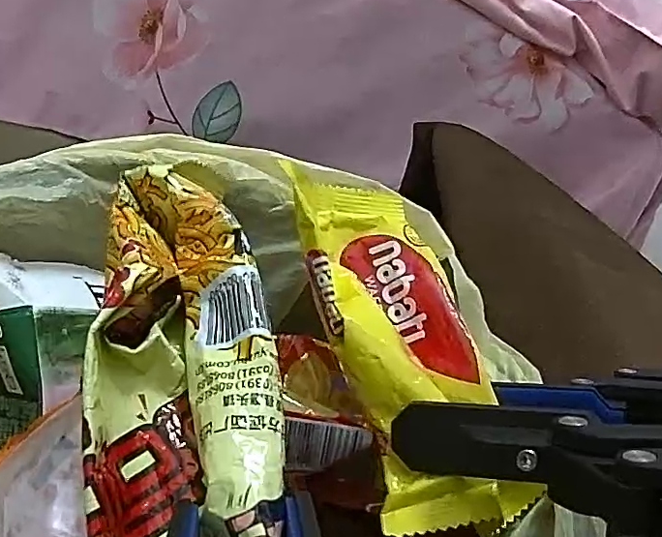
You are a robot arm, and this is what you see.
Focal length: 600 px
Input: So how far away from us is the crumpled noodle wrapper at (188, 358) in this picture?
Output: about 5.2 inches
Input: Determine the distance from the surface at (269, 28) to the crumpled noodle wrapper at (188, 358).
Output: about 15.7 inches
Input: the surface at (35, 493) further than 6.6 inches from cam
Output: no
